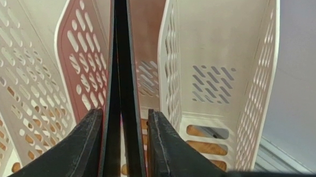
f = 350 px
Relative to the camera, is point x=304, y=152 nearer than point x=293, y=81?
Nope.

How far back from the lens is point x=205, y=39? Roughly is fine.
From the viewpoint of this photo, point x=205, y=39 is 351 millimetres away.

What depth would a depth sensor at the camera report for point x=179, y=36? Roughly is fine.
Point x=179, y=36 sits 352 millimetres from the camera.

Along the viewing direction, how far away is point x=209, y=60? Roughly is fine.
Measured from the camera, point x=209, y=60 is 381 millimetres away.

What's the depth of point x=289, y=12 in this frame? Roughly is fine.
Point x=289, y=12 sits 334 millimetres from the camera.

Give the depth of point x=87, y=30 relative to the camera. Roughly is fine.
Measured from the camera, point x=87, y=30 is 316 millimetres away.

